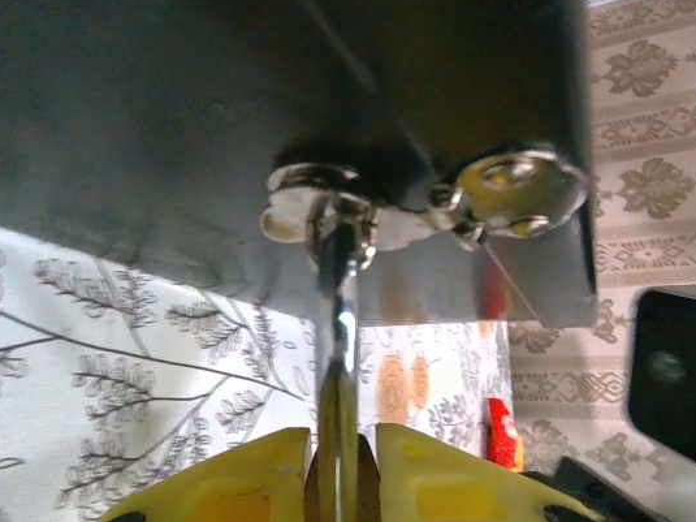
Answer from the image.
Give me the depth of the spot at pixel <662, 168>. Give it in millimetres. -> about 554 mm
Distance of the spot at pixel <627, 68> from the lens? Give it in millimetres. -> about 585 mm
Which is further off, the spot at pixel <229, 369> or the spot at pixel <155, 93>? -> the spot at pixel <229, 369>
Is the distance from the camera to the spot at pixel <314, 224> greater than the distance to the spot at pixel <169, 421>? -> no
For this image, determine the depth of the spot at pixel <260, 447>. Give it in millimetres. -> about 81 mm
